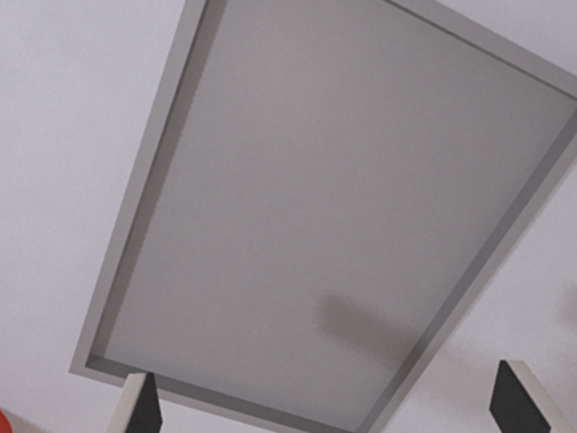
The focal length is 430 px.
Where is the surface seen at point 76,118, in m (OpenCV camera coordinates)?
(-0.077, -0.036, 0.158)

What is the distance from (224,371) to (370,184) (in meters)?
0.11

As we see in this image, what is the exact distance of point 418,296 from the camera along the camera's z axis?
0.19m

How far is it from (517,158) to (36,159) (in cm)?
18.3

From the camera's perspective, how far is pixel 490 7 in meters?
0.14

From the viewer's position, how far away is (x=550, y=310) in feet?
0.65

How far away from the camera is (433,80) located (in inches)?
5.96

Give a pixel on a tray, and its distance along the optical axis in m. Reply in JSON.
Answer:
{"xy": [320, 191], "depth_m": 0.168}

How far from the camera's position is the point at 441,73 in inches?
5.93

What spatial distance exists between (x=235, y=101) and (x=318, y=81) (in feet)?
0.10

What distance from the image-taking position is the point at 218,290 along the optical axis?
0.18m

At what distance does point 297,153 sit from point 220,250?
51 mm

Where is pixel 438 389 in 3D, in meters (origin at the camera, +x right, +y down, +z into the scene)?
(0.075, 0.086, 0.215)

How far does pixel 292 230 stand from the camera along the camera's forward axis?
174 mm

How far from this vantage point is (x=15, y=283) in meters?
0.18

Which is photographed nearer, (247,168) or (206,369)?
(247,168)

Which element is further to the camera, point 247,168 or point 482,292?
point 482,292
